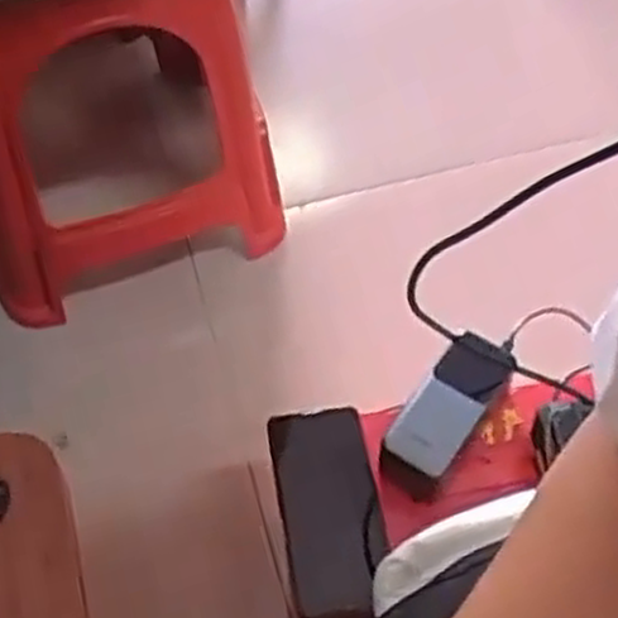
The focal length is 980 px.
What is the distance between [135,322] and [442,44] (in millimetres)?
924

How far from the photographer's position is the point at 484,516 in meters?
0.601

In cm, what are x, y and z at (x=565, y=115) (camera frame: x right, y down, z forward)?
(52.1, -39.5, 197.8)

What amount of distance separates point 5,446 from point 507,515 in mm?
308

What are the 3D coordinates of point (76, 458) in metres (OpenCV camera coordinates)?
(-0.261, 0.164, 1.106)

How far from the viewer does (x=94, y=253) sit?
40.16 inches

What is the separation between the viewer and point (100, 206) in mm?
1195

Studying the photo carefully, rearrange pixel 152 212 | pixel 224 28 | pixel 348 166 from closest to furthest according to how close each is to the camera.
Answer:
pixel 224 28 → pixel 152 212 → pixel 348 166

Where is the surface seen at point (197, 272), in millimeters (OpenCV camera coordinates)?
(-133, -45, 1157)

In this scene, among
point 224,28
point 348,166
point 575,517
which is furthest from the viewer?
point 348,166

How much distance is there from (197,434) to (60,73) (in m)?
0.489

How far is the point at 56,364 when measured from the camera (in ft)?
3.637

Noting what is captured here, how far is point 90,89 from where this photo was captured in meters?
1.268

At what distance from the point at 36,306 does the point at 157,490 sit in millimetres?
252

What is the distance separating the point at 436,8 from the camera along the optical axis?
1.709m

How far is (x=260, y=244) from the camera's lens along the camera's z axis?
115.8cm

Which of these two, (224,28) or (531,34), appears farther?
(531,34)

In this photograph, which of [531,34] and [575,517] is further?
[531,34]

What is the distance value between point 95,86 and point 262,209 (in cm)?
33.1

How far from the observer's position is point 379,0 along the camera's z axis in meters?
1.606

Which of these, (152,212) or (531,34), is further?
(531,34)

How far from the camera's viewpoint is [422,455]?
75.9 centimetres

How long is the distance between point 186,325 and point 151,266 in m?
0.083
